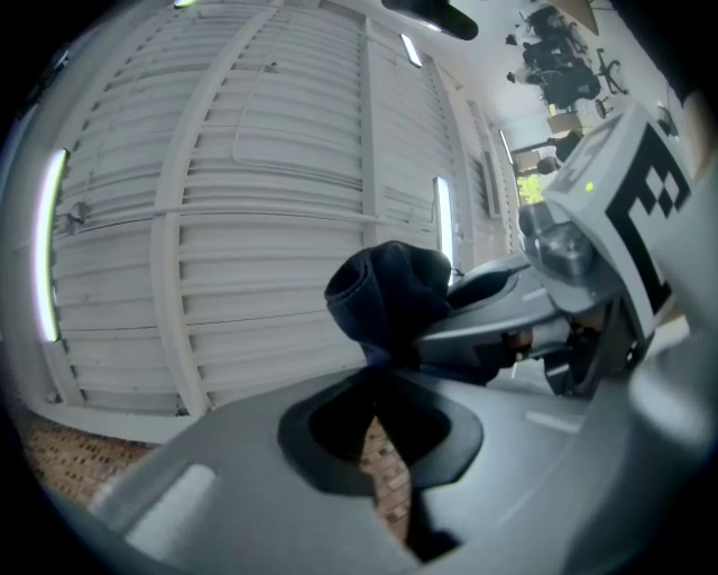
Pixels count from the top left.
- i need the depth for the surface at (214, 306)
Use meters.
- 0.834 m.
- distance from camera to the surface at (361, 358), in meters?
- 1.405 m.
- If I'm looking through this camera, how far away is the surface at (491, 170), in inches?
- 84.9 in.
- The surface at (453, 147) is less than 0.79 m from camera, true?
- No.
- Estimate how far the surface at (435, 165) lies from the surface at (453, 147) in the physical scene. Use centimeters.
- 67.9 cm.
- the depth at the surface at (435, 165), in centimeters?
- 177.2 cm.
